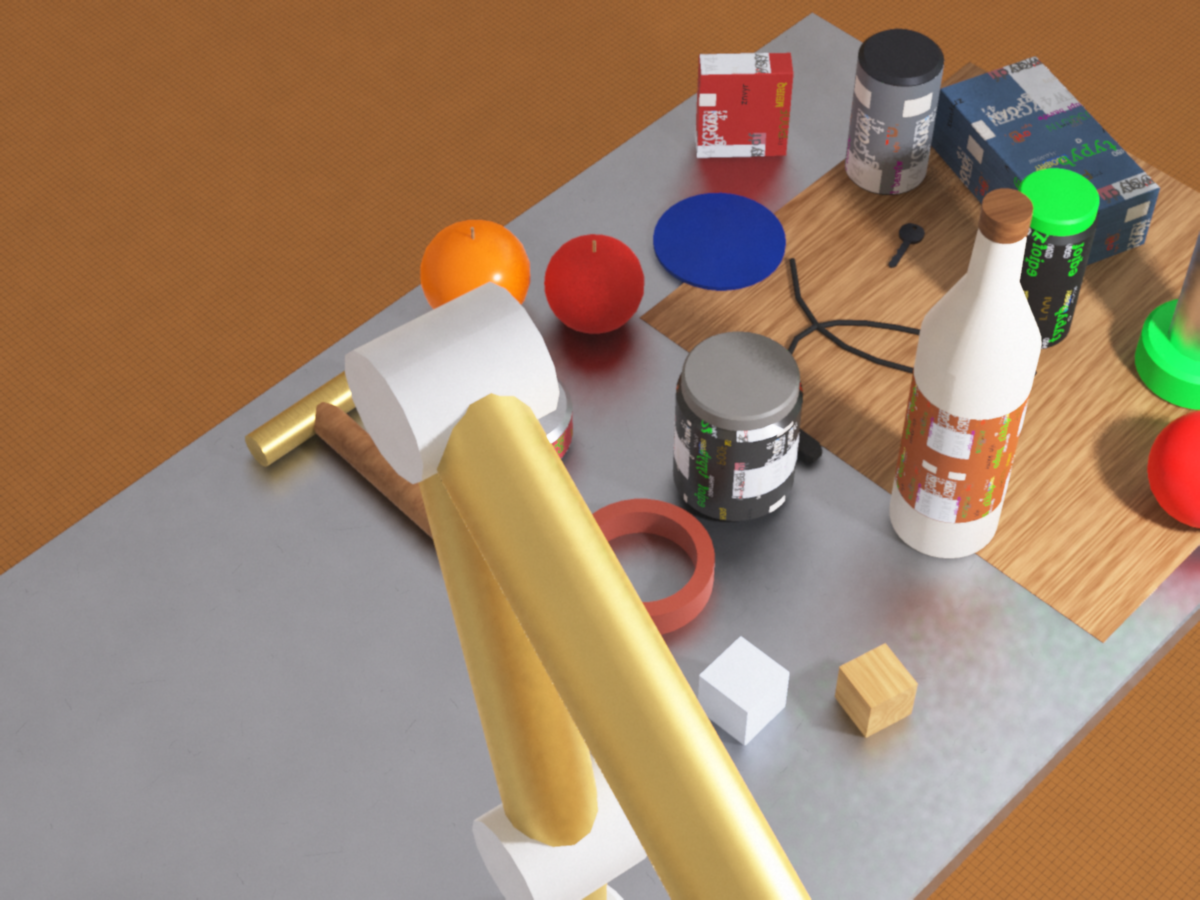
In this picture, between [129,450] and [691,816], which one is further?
[129,450]

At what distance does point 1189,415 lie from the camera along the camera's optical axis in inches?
55.91

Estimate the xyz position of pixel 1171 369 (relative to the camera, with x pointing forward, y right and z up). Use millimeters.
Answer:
(1492, 414, 58)

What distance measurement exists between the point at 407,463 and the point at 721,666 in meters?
0.465

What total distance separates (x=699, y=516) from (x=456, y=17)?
183.6 cm

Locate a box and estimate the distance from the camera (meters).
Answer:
(1039,134), 1.608 meters

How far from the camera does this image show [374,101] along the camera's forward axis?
300.4 cm

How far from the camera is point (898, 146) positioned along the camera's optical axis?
1.608m

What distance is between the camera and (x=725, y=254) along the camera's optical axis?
63.26 inches

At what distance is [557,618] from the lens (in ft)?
2.838

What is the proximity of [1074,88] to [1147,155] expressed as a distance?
16.5cm

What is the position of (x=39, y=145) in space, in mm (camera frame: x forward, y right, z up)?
(2947, -802, 436)

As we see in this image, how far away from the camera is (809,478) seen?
1.473 m

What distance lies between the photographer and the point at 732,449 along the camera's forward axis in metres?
1.381

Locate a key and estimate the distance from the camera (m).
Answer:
[908,238], 1.619 m

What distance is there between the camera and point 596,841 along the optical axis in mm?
1095

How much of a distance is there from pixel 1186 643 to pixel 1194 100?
3.159 feet

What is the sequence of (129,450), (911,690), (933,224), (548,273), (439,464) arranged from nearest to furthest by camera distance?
(439,464) → (911,690) → (548,273) → (933,224) → (129,450)

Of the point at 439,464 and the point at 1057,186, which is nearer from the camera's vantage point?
the point at 439,464
